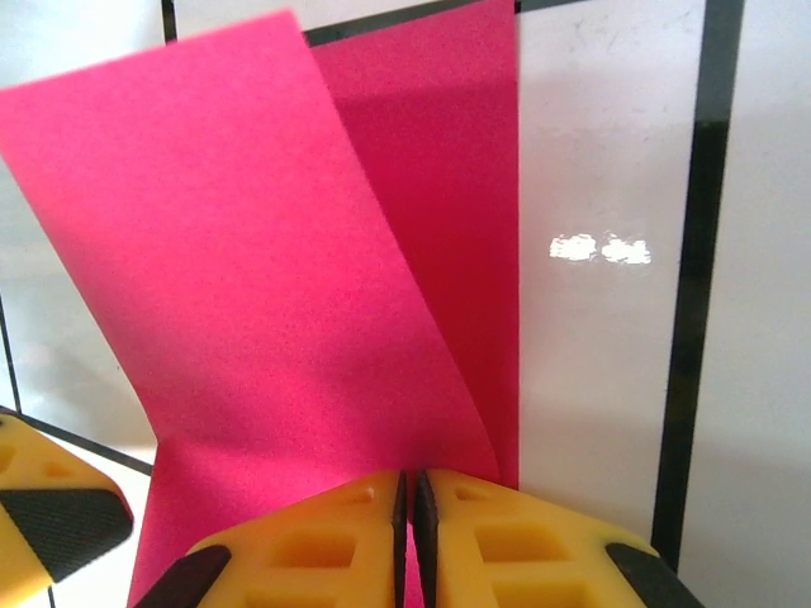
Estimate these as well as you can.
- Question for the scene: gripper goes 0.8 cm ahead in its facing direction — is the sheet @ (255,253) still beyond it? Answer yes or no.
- yes
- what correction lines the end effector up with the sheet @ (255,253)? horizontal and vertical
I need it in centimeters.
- 3.0 cm to the left; 4.0 cm up
